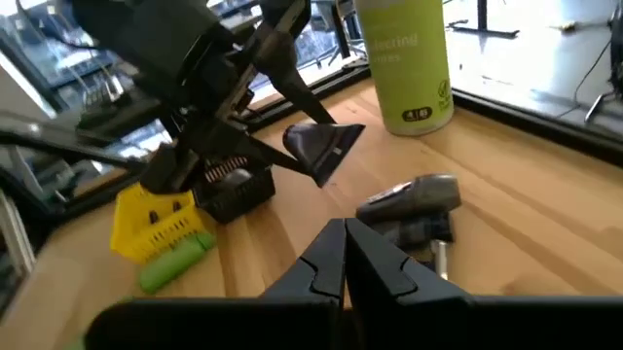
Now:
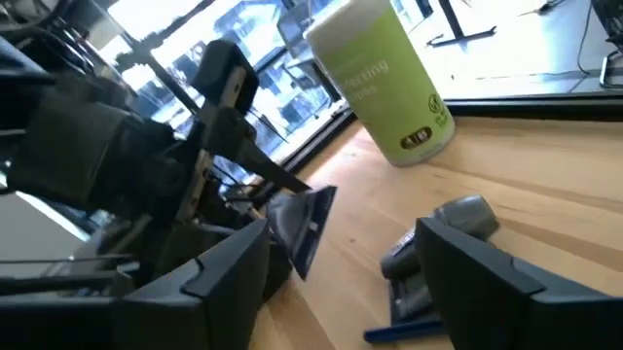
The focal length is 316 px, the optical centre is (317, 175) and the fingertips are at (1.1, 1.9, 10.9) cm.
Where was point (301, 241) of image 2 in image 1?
[323, 161]
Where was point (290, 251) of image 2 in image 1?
[311, 166]
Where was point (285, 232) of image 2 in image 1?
[304, 153]
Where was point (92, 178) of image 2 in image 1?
[182, 61]
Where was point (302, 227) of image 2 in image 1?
[326, 150]
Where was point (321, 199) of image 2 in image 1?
[349, 132]
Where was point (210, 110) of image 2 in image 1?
[268, 30]
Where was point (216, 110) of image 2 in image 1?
[275, 32]
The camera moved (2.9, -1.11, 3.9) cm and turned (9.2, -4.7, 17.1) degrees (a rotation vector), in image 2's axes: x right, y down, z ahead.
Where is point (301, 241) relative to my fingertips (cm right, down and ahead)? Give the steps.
In image 1: (323, 161)
Lens distortion: small
Corrected for the turn = (323, 161) rotated by (-9.2, 4.7, -17.1) degrees = (352, 206)
Disparity in x = 352 - 301 = 51 px
Pixels from centre = 352 - 317 = 35 px
Depth = (focal length · move right - pixels from centre · move ahead) / disparity = (316 · 2.9 - 35 · 3.9) / 51 = (916.4 - 136.5) / 51 = 779.9 / 51 = 15.3 cm
Right of the camera = (x - centre x) · depth / focal length = (301 - 317) · 15.3 / 316 = -0.8 cm
Down from the camera = (y - centre y) · depth / focal length = (241 - 175) · 15.3 / 316 = 3.2 cm
Offset = (right, down, depth) - fingertips = (-0.8, 3.2, 15.3) - (1.1, 1.9, 10.9) = (-1.9, 1.3, 4.4) cm
Between the fingers? no
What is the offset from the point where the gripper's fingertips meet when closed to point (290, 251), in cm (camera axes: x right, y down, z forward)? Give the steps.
In image 1: (311, 166)
Lens distortion: small
Corrected for the turn = (311, 166) rotated by (-9.2, 4.7, -17.1) degrees = (342, 215)
Disparity in x = 342 - 290 = 52 px
Pixels from centre = 342 - 317 = 25 px
Depth = (focal length · move right - pixels from centre · move ahead) / disparity = (316 · 2.9 - 25 · 3.9) / 52 = (916.4 - 97.5) / 52 = 818.9 / 52 = 15.7 cm
Right of the camera = (x - centre x) · depth / focal length = (290 - 317) · 15.7 / 316 = -1.3 cm
Down from the camera = (y - centre y) · depth / focal length = (251 - 175) · 15.7 / 316 = 3.8 cm
Offset = (right, down, depth) - fingertips = (-1.3, 3.8, 15.7) - (1.1, 1.9, 10.9) = (-2.4, 1.9, 4.8) cm
Between the fingers? no
